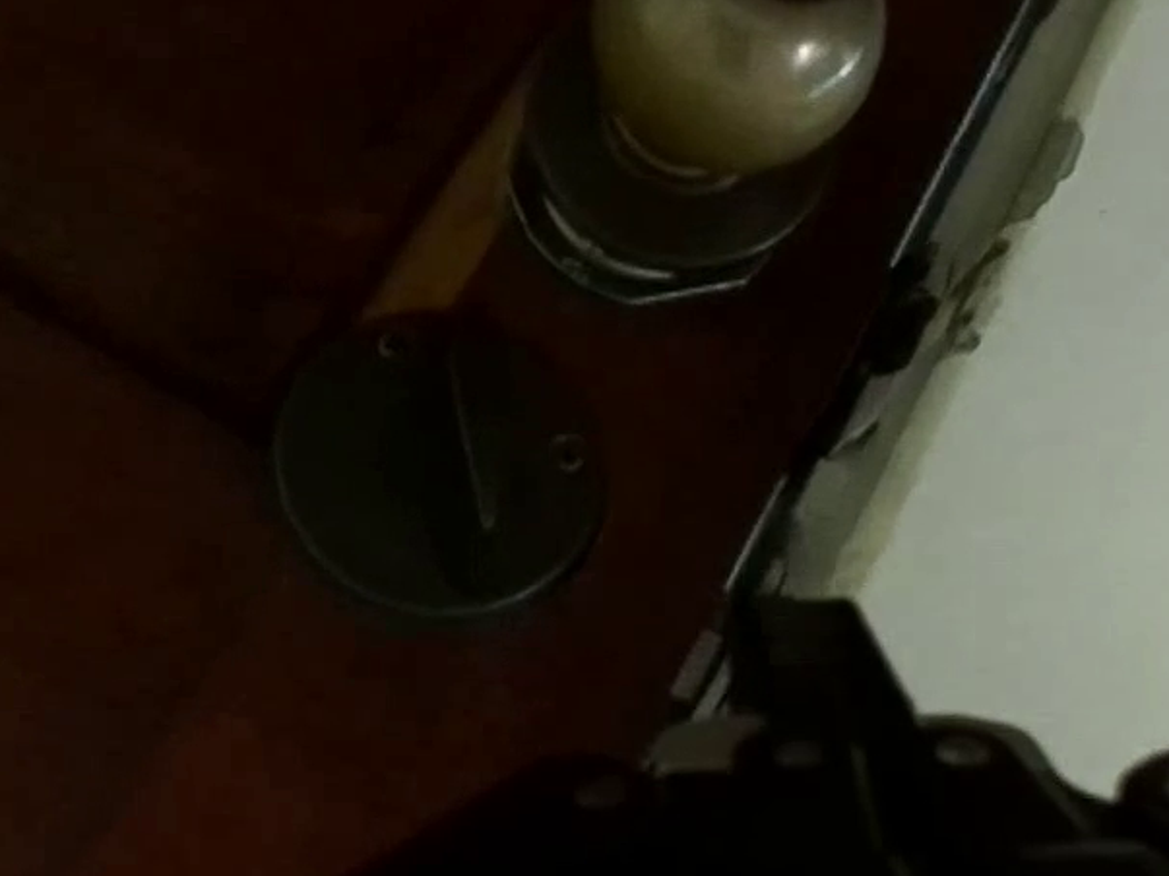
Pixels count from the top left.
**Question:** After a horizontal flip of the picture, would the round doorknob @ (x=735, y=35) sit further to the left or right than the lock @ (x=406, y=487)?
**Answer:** Left.

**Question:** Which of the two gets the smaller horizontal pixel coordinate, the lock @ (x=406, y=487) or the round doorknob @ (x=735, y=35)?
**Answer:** The lock.

